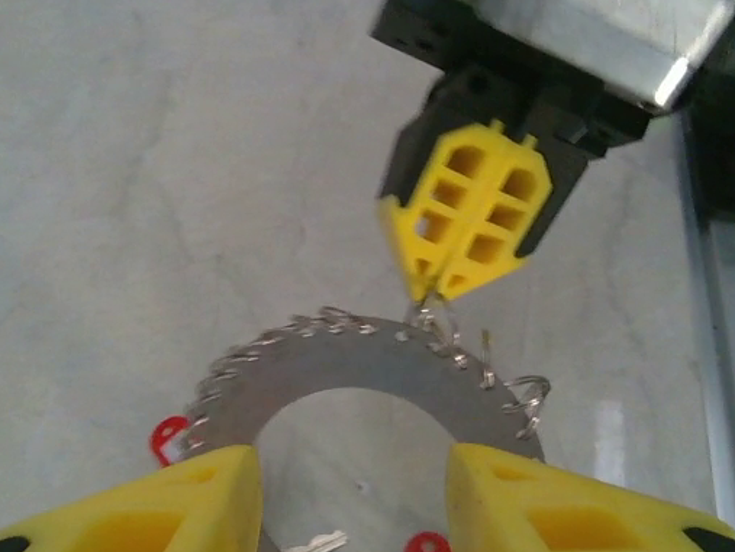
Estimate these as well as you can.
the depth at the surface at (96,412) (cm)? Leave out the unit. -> 28.8
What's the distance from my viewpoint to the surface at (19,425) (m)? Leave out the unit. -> 0.283
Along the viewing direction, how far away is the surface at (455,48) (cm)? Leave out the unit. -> 17.3
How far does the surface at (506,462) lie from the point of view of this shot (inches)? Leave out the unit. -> 3.3
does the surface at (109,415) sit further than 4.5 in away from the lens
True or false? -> True.
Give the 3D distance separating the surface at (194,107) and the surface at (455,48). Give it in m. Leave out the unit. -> 0.303
